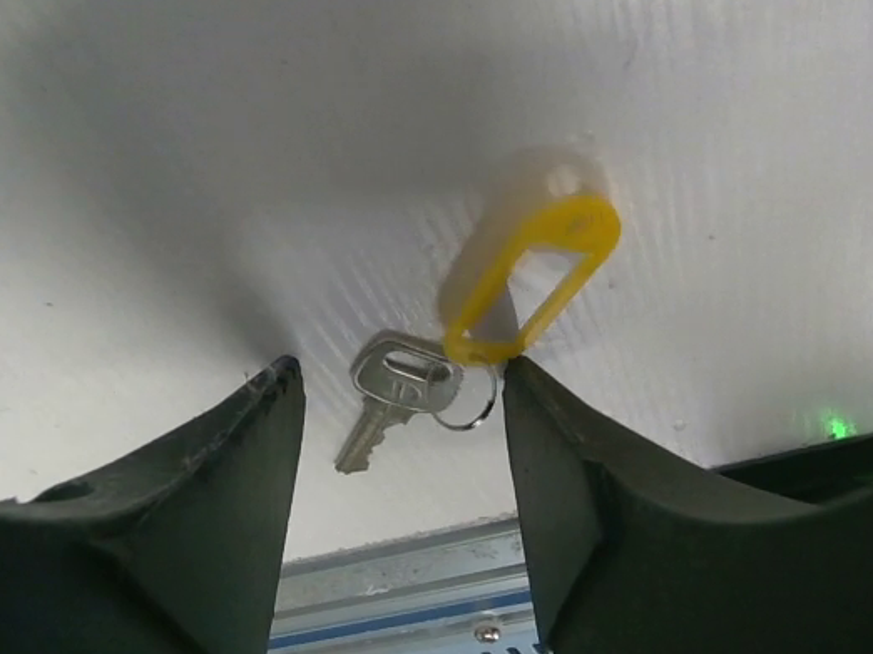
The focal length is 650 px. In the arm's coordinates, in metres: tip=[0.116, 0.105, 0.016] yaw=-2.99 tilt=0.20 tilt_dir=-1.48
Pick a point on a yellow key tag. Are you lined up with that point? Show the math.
Yellow key tag: pixel (572, 223)
Going straight down, the gripper lands at: (404, 369)
Error right in the picture: about 0.032 m
Error up in the picture: about 0.041 m
Picture right, in the arm's axes = (cos(yaw), sin(yaw)) = (cos(-2.99), sin(-2.99)) = (-0.989, -0.151)
Picture up, in the arm's axes = (-sin(yaw), cos(yaw)) = (0.151, -0.989)
Move = error right * picture right + error up * picture up = 0.032 * (-0.989, -0.151) + 0.041 * (0.151, -0.989) = (-0.025, -0.045) m
New position = tip + move = (0.116, 0.105) + (-0.025, -0.045) = (0.091, 0.060) m
Distance to move = sqrt((-0.025)^2 + (-0.045)^2) = 0.051 m
Lined up (within 0.02 m)? 0.051 >= 0.02, so no
